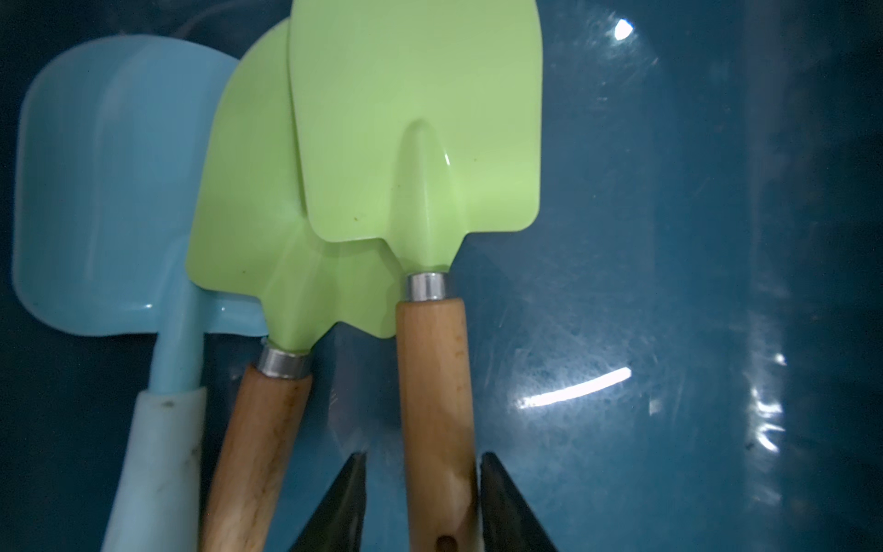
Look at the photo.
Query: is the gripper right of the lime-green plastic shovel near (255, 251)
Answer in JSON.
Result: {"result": true}
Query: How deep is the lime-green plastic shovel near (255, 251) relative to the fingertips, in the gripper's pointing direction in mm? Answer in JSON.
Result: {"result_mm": 25}
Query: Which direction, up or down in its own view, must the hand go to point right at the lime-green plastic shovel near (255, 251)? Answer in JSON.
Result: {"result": "up"}
